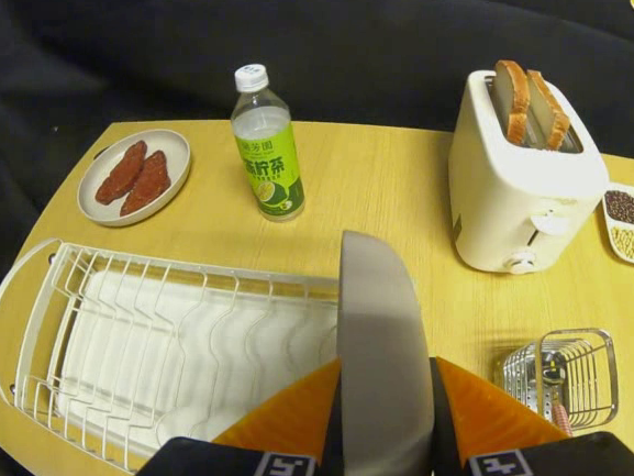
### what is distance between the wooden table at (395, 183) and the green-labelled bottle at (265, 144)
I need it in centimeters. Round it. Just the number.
21

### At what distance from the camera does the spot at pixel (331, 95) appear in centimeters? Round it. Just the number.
55

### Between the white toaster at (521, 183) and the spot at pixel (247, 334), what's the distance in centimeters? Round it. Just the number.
30

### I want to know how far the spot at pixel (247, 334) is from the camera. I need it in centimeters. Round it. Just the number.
34

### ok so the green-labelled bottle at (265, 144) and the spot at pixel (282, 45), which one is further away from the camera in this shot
spot at pixel (282, 45)

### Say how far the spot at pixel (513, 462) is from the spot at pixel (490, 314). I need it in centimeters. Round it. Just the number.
31

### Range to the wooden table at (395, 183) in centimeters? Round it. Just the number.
47

